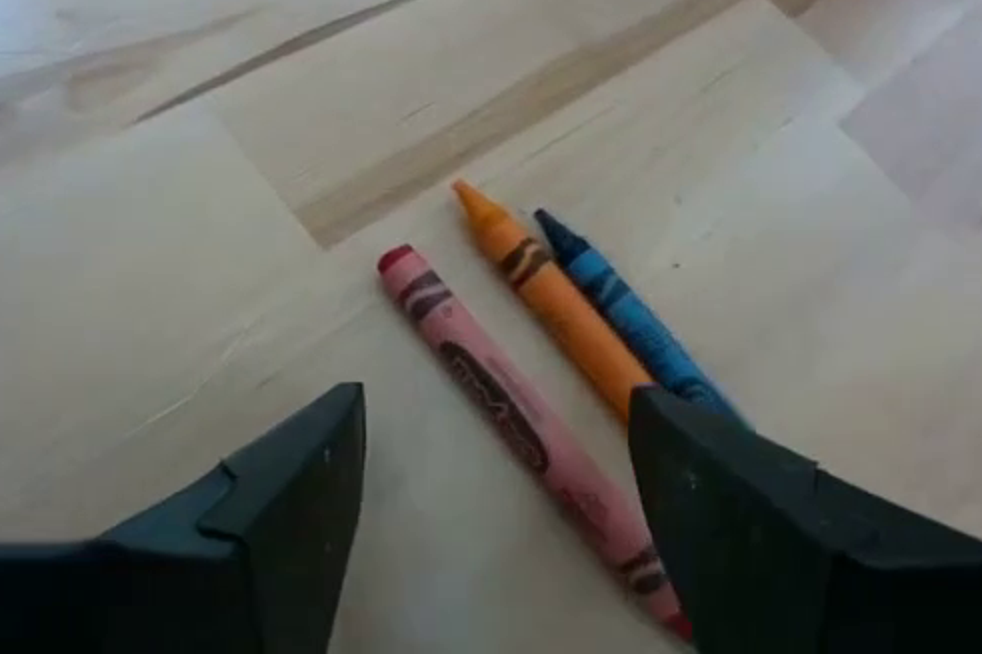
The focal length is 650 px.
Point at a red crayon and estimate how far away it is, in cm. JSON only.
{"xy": [527, 423], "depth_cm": 11.7}
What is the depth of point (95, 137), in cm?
12.5
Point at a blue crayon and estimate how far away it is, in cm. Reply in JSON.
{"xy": [629, 315], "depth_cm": 12.8}
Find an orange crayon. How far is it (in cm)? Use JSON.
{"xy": [593, 347], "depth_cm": 12.3}
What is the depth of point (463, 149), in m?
0.14
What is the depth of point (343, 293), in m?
0.12
